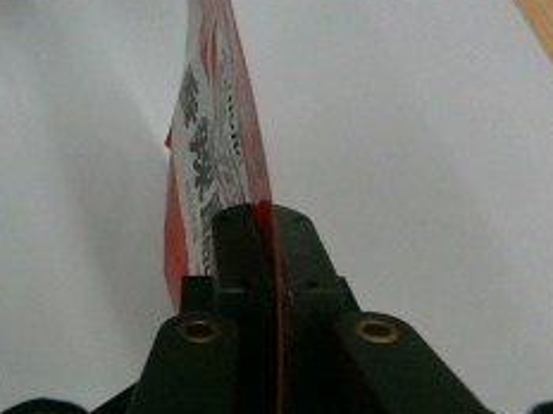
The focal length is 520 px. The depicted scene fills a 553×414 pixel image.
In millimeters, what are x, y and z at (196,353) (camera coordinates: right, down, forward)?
(-10, 19, 66)

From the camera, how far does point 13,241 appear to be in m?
0.279

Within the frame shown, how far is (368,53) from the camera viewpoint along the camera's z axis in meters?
0.369

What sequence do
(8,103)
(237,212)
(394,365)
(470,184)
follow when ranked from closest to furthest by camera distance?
(394,365), (237,212), (8,103), (470,184)

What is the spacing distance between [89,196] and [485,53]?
0.291 m

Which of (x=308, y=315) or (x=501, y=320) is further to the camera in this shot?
(x=501, y=320)

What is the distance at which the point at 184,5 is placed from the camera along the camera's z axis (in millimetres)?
353

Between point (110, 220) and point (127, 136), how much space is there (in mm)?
55

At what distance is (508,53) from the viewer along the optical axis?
393mm

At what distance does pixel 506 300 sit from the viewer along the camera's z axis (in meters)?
0.330

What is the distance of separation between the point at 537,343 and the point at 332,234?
0.136m

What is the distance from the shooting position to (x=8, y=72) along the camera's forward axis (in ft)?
1.018

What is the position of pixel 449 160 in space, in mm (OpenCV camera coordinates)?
(111, -30, 354)

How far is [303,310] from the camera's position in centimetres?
7.8

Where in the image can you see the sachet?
(213, 132)

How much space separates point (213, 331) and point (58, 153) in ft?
0.874

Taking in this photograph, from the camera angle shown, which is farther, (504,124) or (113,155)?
(504,124)

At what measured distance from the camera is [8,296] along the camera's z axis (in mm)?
270
